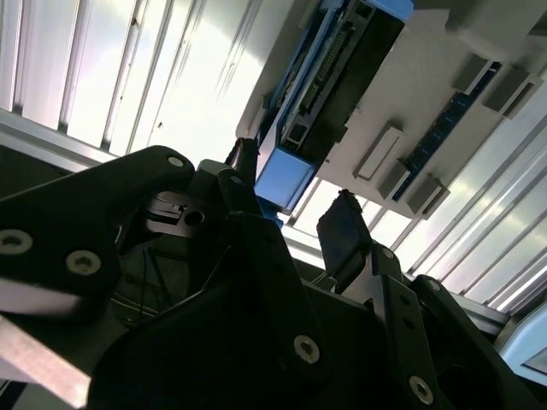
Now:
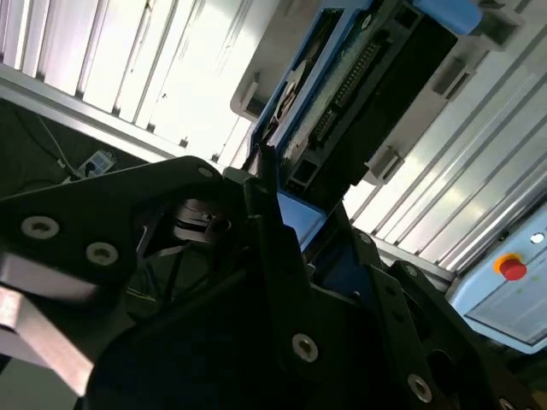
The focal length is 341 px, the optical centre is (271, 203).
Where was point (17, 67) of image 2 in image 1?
out of view
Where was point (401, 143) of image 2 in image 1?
[443, 170]
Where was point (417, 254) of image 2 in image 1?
[462, 293]
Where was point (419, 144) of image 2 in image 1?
[465, 170]
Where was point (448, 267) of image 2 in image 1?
[499, 308]
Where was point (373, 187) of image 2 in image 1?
[410, 220]
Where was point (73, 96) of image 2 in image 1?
[55, 130]
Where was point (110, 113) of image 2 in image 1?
[99, 147]
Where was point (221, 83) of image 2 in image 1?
[226, 107]
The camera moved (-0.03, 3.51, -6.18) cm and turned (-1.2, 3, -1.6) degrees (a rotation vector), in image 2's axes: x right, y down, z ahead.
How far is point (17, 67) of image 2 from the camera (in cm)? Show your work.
Same point in image 1: out of view, so can't triangulate
Estimated depth ≈ 34.5 cm
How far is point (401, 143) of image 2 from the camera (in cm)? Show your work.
Same point in image 1: (443, 170)
Lens distortion: small
With the camera's turn undone = (443, 170) rotated by (1.2, -3, 1.6) degrees = (422, 168)
Shift in y = 168 − 143 = 25 px
Pixels from centre = 168 − 203 = -35 px
Depth = (focal length × move down − pixels from centre × move ahead) / shift = (341 × 3.51 − (-35) × (-6.18)) / 25 = (1196.91 − 216.3) / 25 = 980.61 / 25 = 39.2 cm
